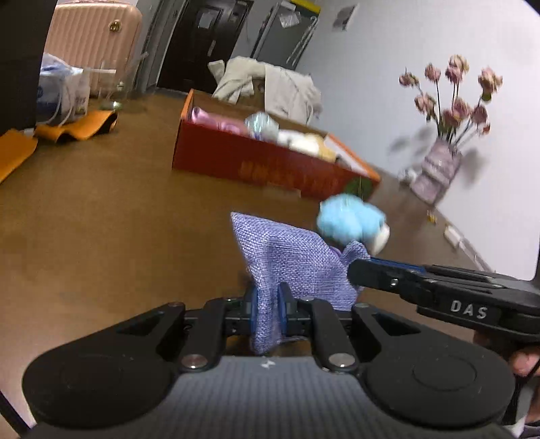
Operator: Compare the surface at x=120, y=253 with the surface at x=342, y=35: which one is closer to the camera?
Robot: The surface at x=120, y=253.
Operator: Compare the surface at x=166, y=301 with the surface at x=145, y=214: which one is closer to the camera?
Robot: The surface at x=166, y=301.
Operator: Compare the surface at x=219, y=75 with the surface at x=416, y=251: which one is closer to the camera?
Robot: The surface at x=416, y=251.
Operator: Check: the surface at x=248, y=54 nearer than 300 centimetres to camera?
Robot: No.
Operator: What is the true 3D distance from the surface at x=416, y=251 to the surface at x=166, y=301? Report lengths in centimetres. A rough figure will do. Spell it out.
Robot: Forty-two centimetres.
